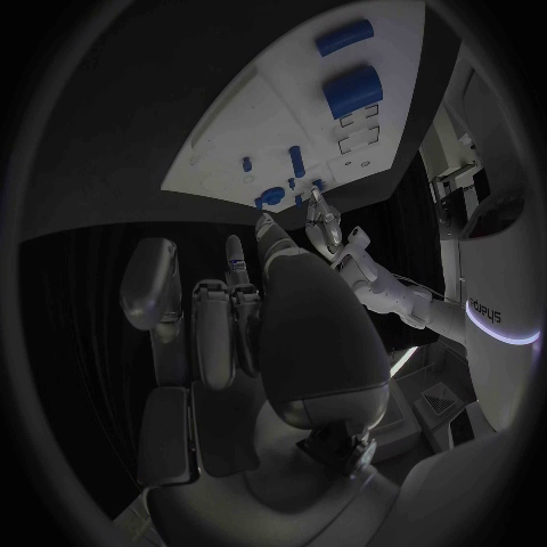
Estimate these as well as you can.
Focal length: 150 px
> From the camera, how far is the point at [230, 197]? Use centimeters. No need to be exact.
34 cm
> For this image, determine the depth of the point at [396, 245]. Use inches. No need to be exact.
41 in
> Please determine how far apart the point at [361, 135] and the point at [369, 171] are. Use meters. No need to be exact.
0.19 m
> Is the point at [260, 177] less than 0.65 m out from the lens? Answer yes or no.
yes
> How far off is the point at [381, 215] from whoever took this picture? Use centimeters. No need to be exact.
107 cm
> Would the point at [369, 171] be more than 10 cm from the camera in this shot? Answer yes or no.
yes
